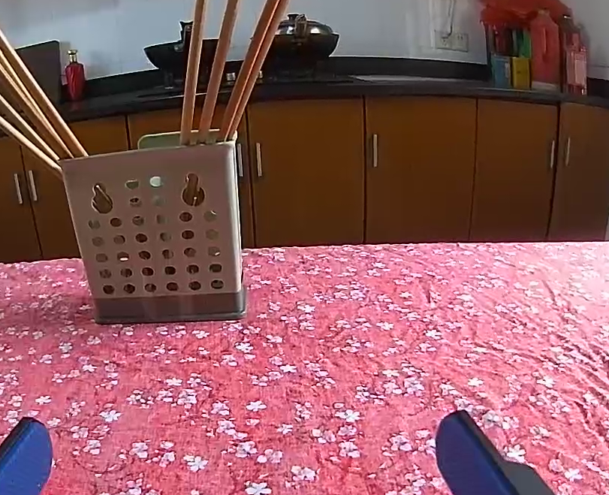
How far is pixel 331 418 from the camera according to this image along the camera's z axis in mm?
261

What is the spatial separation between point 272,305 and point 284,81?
1.253 meters

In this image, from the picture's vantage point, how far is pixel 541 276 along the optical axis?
0.445 metres

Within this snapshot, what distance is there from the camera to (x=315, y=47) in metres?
1.550

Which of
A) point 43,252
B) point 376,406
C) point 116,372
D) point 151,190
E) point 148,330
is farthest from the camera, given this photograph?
point 43,252

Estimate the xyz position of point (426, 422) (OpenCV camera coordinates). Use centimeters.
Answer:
(7.5, 10.2, 25.5)

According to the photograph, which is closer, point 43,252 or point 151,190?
point 151,190

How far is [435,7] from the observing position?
6.188 ft

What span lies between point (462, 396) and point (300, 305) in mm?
164

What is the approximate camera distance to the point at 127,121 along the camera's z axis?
1348 mm

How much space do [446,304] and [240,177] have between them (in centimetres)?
116.2

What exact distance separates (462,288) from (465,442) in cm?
34.3

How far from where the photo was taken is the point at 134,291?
1.163 feet

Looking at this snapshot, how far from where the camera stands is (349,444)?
0.241 m

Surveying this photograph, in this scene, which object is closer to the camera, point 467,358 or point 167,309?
point 467,358

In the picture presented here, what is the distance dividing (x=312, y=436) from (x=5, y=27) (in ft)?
7.248

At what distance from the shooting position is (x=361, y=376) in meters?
0.299

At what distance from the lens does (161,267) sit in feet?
1.142

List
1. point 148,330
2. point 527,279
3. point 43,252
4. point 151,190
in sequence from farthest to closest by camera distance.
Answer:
point 43,252 → point 527,279 → point 148,330 → point 151,190

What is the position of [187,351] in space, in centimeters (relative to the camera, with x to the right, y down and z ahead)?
(-8.5, 7.5, 32.5)

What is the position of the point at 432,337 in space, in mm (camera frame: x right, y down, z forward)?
(100, 67, 344)

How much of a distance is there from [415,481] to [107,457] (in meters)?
0.169

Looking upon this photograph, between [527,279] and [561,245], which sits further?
[561,245]
